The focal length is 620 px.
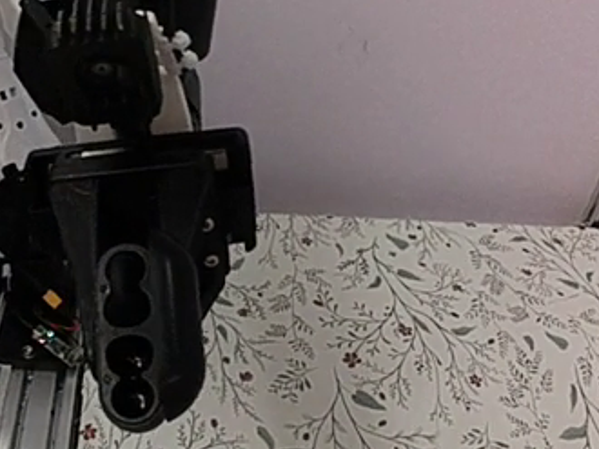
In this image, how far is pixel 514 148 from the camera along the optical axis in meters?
0.830

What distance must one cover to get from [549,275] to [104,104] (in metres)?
0.665

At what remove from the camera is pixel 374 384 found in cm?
56.0

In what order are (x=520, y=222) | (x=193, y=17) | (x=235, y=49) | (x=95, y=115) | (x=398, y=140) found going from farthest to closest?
(x=520, y=222) > (x=398, y=140) > (x=235, y=49) > (x=193, y=17) > (x=95, y=115)

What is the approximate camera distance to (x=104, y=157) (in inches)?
9.79

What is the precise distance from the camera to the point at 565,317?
684mm

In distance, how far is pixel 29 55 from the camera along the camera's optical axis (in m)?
0.343

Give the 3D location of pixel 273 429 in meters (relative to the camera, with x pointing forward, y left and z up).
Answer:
(0.503, 0.022, -0.173)

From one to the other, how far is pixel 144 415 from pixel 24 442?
32.3 centimetres

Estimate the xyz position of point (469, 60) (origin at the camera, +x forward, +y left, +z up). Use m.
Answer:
(0.740, -0.214, 0.204)

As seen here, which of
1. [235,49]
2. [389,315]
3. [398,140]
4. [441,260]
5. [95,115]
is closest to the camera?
[95,115]

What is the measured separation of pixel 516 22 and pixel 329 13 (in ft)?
0.789

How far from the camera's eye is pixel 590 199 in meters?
0.910

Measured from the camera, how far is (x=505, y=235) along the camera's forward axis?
2.622 feet

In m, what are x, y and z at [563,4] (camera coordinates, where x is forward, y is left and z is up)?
(0.708, -0.338, 0.278)

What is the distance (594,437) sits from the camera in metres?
0.539

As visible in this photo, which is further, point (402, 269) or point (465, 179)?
point (465, 179)

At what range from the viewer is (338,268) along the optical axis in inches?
27.13

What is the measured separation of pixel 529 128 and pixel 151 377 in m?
0.747

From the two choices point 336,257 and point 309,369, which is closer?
point 309,369

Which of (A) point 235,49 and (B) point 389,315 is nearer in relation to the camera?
(B) point 389,315

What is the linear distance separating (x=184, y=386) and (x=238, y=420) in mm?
341

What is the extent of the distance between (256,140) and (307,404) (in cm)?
35.4
